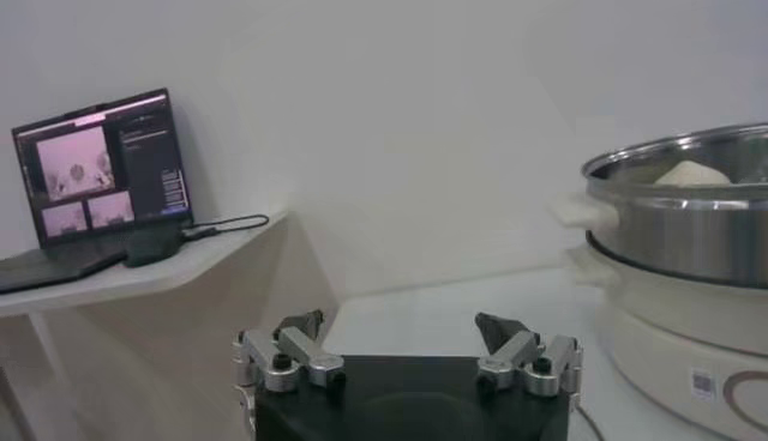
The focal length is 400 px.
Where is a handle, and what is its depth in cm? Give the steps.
Position in the image: (580, 211)
Edge pixels: (550, 207), (619, 215)
Span in the image = sqrt((619 - 550)**2 + (215 - 207)**2) = 69 px
True span ~ 6.6 cm
Depth = focal length * true span / span in the image = 400 * 6.6 / 69 = 38.3 cm
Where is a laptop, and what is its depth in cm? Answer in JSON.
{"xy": [100, 156], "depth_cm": 74.3}
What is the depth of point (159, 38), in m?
0.71
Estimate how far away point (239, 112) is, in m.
0.73
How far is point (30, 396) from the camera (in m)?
0.74
